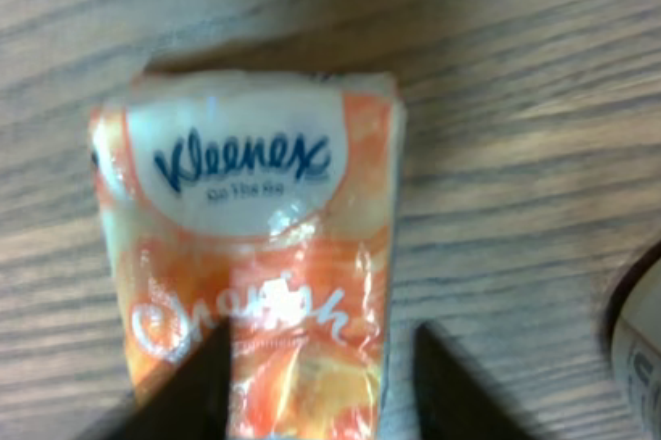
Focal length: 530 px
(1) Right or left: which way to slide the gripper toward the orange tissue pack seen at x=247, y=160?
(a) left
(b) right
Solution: a
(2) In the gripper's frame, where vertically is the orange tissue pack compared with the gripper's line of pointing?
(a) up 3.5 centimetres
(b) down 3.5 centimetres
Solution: a
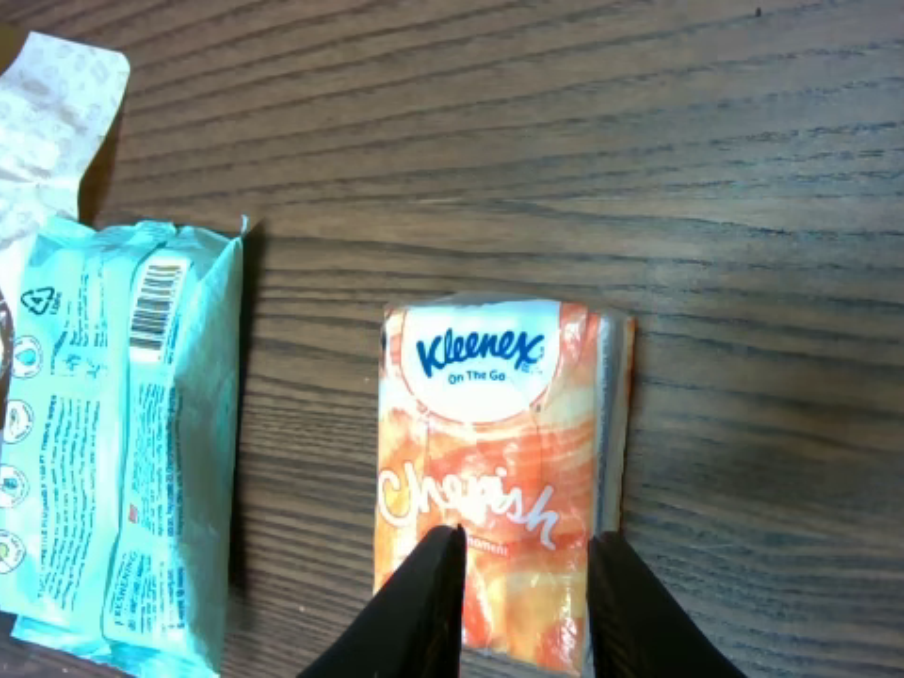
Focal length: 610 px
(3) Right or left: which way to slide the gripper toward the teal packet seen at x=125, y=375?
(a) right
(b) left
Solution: b
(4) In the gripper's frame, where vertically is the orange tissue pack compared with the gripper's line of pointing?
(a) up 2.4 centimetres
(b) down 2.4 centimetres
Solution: a
